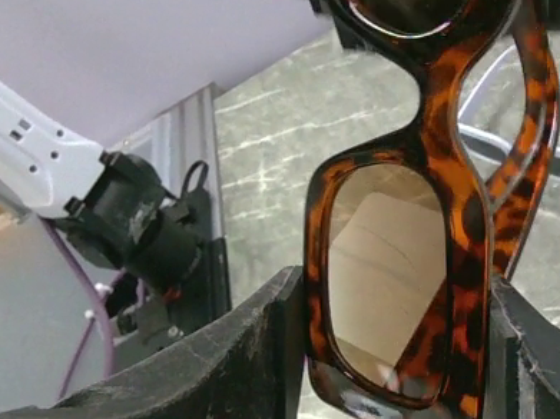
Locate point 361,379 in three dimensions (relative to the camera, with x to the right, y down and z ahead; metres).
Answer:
(0.018, 0.037, 0.135)

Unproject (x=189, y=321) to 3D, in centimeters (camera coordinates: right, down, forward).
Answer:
(-7.8, 10.1, 59.5)

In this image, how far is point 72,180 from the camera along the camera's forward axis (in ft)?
1.760

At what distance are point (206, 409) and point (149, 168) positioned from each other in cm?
51.5

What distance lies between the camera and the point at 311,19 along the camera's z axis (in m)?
0.800

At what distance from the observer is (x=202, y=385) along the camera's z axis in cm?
8.1

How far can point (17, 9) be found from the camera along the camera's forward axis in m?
0.768

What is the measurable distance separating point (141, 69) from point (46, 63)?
0.341 feet

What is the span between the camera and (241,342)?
9.9 centimetres

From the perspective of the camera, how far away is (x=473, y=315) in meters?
0.123

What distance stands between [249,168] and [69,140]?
21.3cm

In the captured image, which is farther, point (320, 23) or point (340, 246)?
point (320, 23)

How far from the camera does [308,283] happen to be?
0.138m

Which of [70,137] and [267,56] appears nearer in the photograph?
[70,137]

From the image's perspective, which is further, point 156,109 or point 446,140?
point 156,109

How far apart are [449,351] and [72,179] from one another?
0.457 metres

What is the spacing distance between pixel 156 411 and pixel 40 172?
0.486 metres

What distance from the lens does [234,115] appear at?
0.792 m

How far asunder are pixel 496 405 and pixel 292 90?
66.3 cm

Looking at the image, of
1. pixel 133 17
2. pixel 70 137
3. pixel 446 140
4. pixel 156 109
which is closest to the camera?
pixel 446 140

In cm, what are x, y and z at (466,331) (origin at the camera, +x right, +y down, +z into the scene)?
(3.8, 2.5, 12.4)

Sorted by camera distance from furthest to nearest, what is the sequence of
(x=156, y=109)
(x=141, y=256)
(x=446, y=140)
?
1. (x=156, y=109)
2. (x=141, y=256)
3. (x=446, y=140)

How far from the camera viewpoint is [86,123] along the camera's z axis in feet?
2.910
